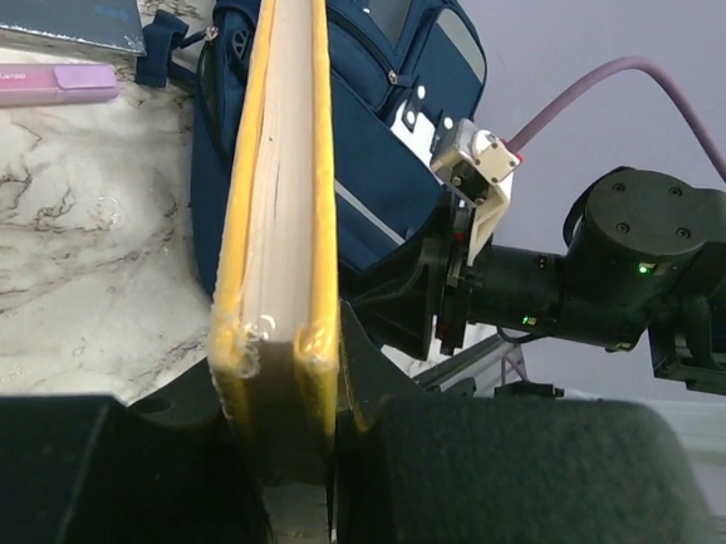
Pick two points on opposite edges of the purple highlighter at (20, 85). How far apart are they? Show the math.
Real span ≈ 2.3 cm
Edge pixels: (20, 64), (20, 104)
Apparent span = 104 - 64 = 40 px
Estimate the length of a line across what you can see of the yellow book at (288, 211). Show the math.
Real span ≈ 1.5 cm
Edge pixels: (227, 211), (334, 211)
Apparent span = 334 - 227 = 107 px
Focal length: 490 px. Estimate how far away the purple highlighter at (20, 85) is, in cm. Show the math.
Distance = focal length * real span / apparent span = 490 * 2.3 / 40 = 28.2 cm
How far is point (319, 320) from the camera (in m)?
0.058
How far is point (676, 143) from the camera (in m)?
0.701
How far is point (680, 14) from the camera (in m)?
0.691
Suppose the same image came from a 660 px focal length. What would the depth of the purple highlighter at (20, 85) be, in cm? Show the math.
Distance = focal length * real span / apparent span = 660 * 2.3 / 40 = 37.9 cm
